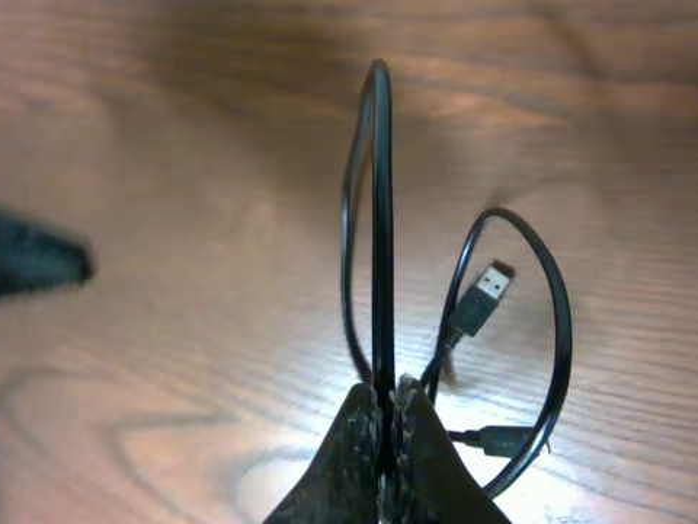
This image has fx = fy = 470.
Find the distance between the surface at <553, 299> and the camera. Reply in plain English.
I'd say 21.3 cm.
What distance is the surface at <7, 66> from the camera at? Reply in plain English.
It's about 36.6 cm away.
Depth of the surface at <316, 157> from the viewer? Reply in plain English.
I'd estimate 26.3 cm.
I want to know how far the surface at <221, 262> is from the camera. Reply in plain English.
28.9 cm from the camera.
